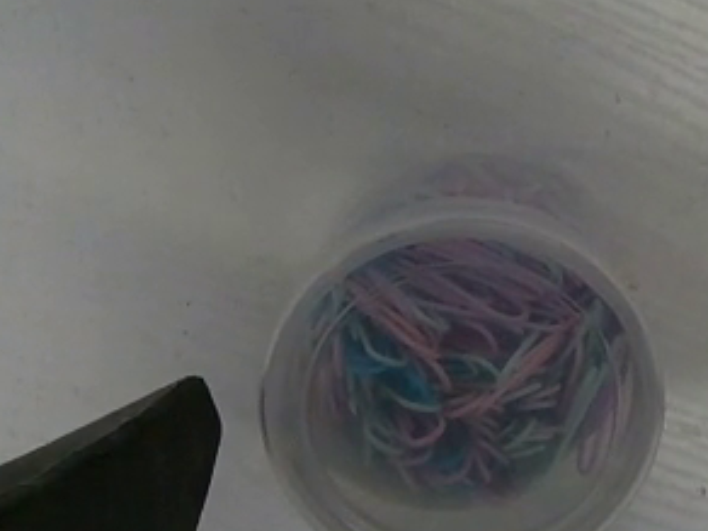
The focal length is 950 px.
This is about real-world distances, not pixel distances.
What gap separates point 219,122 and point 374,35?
34mm

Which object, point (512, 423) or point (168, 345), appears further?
point (168, 345)

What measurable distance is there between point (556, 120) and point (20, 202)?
0.104 m

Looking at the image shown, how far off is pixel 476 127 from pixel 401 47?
0.020 metres

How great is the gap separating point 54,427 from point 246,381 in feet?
0.137

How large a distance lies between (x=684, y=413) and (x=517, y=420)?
0.139 ft

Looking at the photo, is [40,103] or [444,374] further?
[40,103]

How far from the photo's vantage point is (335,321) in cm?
16.4

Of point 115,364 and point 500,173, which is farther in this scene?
point 115,364

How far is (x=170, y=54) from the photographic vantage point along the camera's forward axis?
18.5 centimetres

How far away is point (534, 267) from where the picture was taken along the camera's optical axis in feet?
0.519

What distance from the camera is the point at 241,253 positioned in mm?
191

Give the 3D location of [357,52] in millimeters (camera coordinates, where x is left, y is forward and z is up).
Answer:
(-1, 179, 39)

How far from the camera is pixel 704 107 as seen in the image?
0.169 m

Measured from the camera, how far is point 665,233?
17.5cm

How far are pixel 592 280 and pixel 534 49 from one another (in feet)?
0.147

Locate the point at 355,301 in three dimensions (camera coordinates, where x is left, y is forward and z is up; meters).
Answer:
(-0.001, 0.164, -0.006)

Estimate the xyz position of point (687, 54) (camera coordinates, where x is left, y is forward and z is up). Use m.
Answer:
(-0.061, 0.168, 0.039)

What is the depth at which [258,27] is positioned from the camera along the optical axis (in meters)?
0.181

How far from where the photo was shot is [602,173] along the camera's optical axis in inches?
6.90

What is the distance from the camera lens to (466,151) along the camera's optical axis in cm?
17.9
